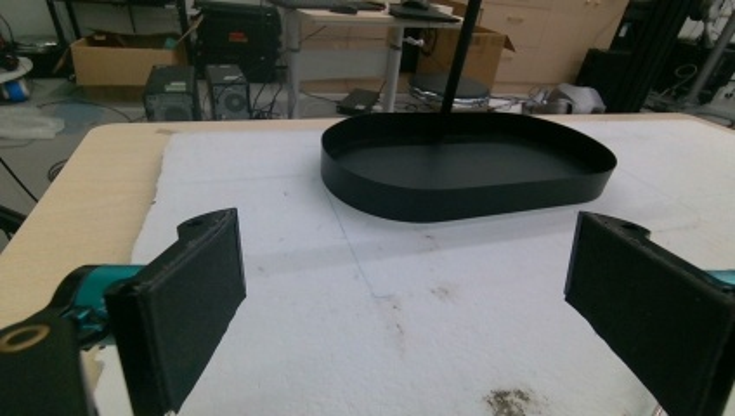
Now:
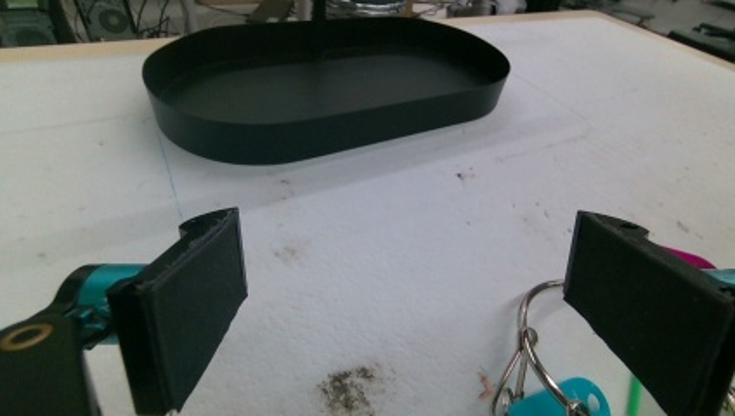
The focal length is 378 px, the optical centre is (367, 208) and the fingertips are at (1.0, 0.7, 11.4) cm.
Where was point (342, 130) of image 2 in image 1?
[476, 200]
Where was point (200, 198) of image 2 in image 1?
[365, 242]
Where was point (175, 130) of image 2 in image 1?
[340, 188]
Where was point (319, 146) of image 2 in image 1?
[454, 211]
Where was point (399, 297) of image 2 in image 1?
[541, 339]
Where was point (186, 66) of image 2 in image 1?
[340, 141]
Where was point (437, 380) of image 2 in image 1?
[586, 413]
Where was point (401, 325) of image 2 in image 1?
[546, 362]
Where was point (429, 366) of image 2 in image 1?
[576, 400]
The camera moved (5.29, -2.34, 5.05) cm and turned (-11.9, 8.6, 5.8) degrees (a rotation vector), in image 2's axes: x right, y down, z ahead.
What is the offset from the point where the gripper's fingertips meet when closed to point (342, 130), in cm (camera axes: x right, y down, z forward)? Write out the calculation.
In image 1: (476, 200)
Lens distortion: small
Without the rotation = (476, 200) rotated by (11.9, -8.6, -5.8) degrees = (413, 113)
Parallax in x = 413 − 342 = 71 px
Pixels from centre = 413 − 367 = 46 px
Depth = (focal length × move right − pixels from centre × move ahead) ÷ parallax = (378 × 5.29 − 46 × 5.05) ÷ 71 = (1999.62 − 232.3) ÷ 71 = 1767.32 ÷ 71 = 24.9 cm
Right of the camera = (x − centre x) × depth ÷ focal length = (342 − 367) × 24.9 ÷ 378 = -1.6 cm
Down from the camera = (y − centre y) × depth ÷ focal length = (130 − 208) × 24.9 ÷ 378 = -5.1 cm
From the fingertips = (right, down, depth) − fingertips = (-1.6, -5.1, 24.9) − (1.0, 0.7, 11.4) = (-2.6, -5.8, 13.5) cm
Would closing now pinch that exact spot? no
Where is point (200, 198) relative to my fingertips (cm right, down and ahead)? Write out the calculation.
In image 1: (365, 242)
Lens distortion: small
Without the rotation = (365, 242) rotated by (11.9, -8.6, -5.8) degrees = (307, 166)
Parallax in x = 307 − 200 = 107 px
Pixels from centre = 307 − 367 = -60 px
Depth = (focal length × move right − pixels from centre × move ahead) ÷ parallax = (378 × 5.29 − (-60) × 5.05) ÷ 107 = (1999.62 − (-303)) ÷ 107 = 2302.62 ÷ 107 = 21.5 cm
Right of the camera = (x − centre x) × depth ÷ focal length = (200 − 367) × 21.5 ÷ 378 = -9.5 cm
Down from the camera = (y − centre y) × depth ÷ focal length = (198 − 208) × 21.5 ÷ 378 = -0.6 cm
From the fingertips = (right, down, depth) − fingertips = (-9.5, -0.6, 21.5) − (1.0, 0.7, 11.4) = (-10.5, -1.3, 10.1) cm
Would closing now pinch that exact spot? no
